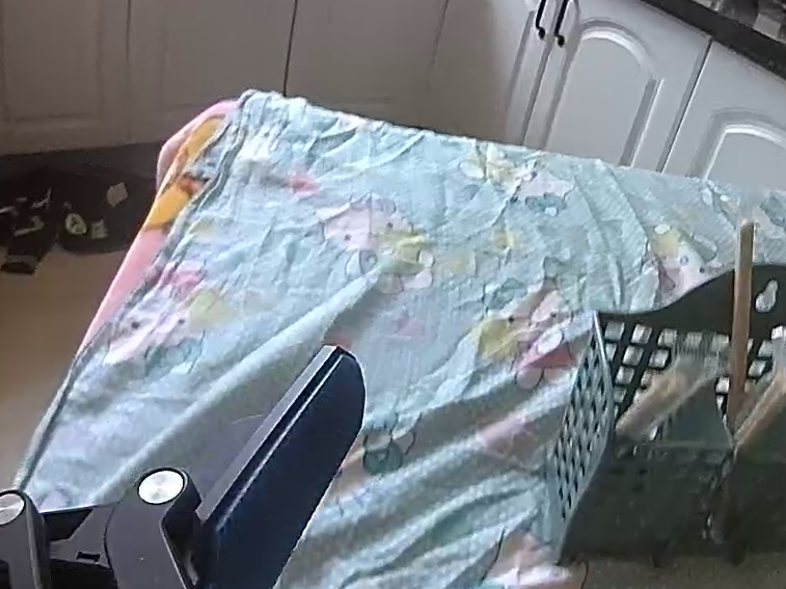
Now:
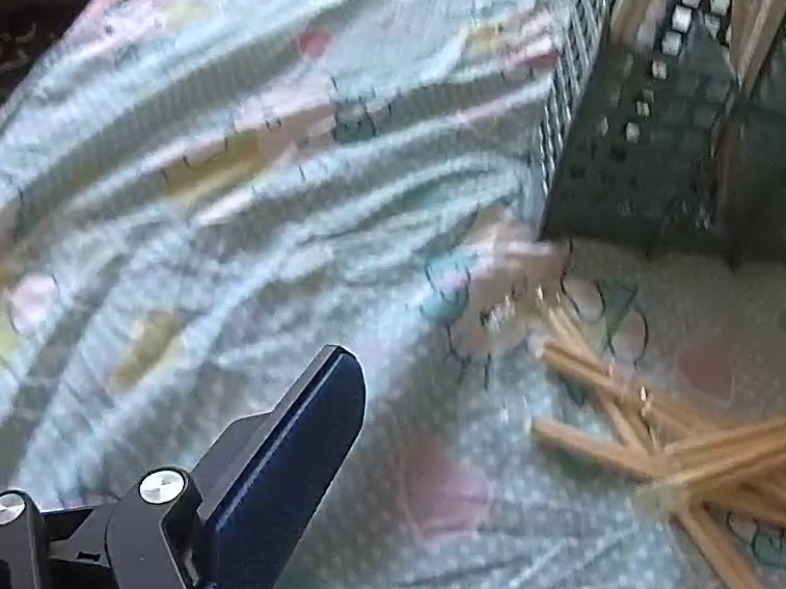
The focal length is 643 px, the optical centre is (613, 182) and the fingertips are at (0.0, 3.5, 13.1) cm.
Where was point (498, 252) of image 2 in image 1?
[523, 585]
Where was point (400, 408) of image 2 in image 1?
out of view
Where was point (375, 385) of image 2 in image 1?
out of view
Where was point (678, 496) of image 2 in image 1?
out of view
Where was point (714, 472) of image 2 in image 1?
out of view
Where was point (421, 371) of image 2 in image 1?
out of view
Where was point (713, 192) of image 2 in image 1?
[714, 516]
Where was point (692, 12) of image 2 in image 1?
[693, 354]
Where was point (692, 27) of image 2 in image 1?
[693, 368]
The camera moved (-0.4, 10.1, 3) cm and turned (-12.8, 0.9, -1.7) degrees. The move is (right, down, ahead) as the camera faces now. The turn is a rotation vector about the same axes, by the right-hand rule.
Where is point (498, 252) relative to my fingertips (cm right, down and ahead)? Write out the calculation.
Match in image 1: (523, 585)
Lens distortion: too large to triangulate
Estimated depth ≈ 27.2 cm
Right of the camera = (x - centre x) * depth / focal length = (498 - 613) * 27.2 / 643 = -4.9 cm
Down from the camera = (y - centre y) * depth / focal length = (252 - 182) * 27.2 / 643 = 3.0 cm
From the fingertips = (right, down, depth) - fingertips = (-4.9, 3.0, 27.2) - (0.0, 3.5, 13.1) = (-4.9, -0.5, 14.1) cm
Between the fingers? no
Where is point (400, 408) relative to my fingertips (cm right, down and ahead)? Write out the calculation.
Match in image 1: out of view, so can't triangulate
Estimated depth ≈ 19.8 cm
Right of the camera ≈ -7.2 cm
Down from the camera ≈ 7.6 cm
From the fingertips = (right, down, depth) - fingertips = (-7.2, 7.6, 19.8) - (0.0, 3.5, 13.1) = (-7.2, 4.1, 6.7) cm
Between the fingers? no
